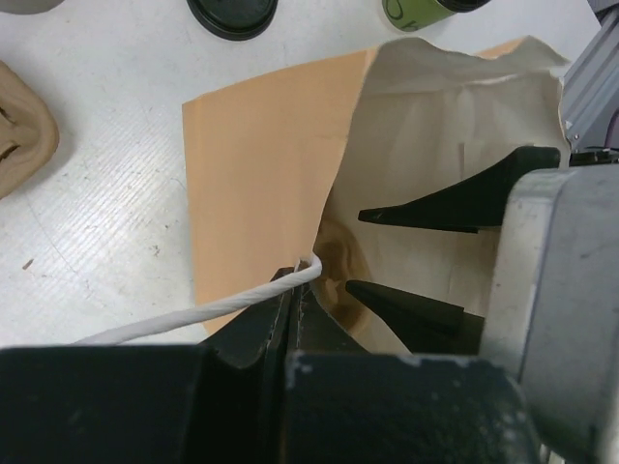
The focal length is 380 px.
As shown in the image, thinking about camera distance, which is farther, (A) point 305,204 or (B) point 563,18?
(B) point 563,18

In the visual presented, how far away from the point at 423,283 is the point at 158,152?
0.281 meters

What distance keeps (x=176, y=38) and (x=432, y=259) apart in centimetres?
31.8

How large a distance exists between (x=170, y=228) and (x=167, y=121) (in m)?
0.107

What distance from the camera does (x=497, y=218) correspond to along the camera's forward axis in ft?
0.390

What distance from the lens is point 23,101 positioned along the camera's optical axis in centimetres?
28.9

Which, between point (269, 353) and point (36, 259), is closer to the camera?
point (269, 353)

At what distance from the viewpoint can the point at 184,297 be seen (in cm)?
40.4

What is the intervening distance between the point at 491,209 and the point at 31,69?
1.288 feet

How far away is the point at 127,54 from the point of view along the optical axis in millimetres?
354

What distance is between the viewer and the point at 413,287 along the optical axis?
0.252 metres

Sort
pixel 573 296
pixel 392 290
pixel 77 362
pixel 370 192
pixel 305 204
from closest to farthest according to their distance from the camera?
pixel 77 362 < pixel 573 296 < pixel 305 204 < pixel 392 290 < pixel 370 192

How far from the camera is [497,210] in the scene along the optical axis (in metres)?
0.119

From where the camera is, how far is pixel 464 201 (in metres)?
0.137

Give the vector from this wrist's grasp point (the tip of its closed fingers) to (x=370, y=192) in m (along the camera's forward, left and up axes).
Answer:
(0.114, -0.049, 0.047)

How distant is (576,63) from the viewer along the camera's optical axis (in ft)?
1.784

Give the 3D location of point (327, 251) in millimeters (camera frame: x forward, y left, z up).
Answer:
(302, -16, -12)

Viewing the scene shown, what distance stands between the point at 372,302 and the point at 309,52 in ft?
1.058

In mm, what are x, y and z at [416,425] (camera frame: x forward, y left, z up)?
(29, -8, -15)

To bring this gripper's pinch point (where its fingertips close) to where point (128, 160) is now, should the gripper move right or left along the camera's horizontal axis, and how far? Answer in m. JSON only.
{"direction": "left", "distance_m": 0.169}

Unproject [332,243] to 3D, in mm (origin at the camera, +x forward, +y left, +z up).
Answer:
(300, -19, -5)

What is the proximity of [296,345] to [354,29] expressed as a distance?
43.3 cm

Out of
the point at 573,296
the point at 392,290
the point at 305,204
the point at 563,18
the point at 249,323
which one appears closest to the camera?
the point at 573,296

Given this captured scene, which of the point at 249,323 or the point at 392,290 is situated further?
the point at 392,290

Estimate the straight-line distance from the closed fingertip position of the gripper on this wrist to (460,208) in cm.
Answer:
6.8

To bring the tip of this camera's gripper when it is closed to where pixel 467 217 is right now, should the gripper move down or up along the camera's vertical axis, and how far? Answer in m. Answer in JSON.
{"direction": "up", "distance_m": 0.024}

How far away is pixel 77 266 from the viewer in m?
0.365
